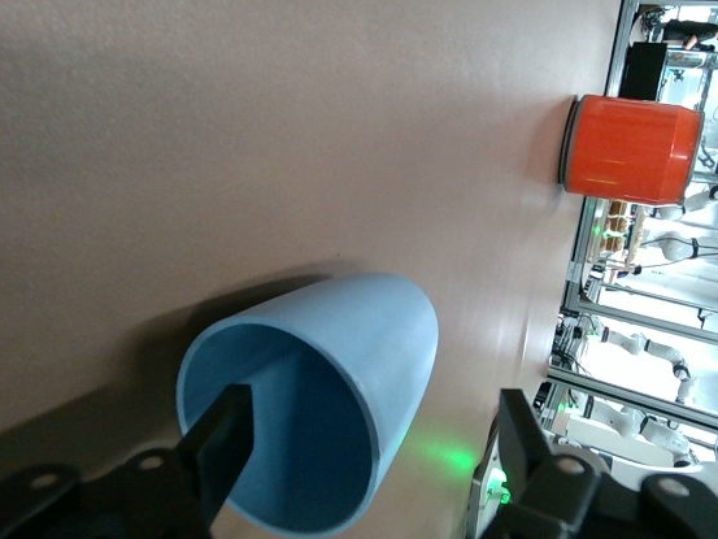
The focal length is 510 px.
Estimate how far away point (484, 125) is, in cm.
43.7
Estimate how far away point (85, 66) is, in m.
0.124
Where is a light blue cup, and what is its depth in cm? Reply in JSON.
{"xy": [335, 356], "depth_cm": 15.1}
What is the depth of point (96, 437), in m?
0.148
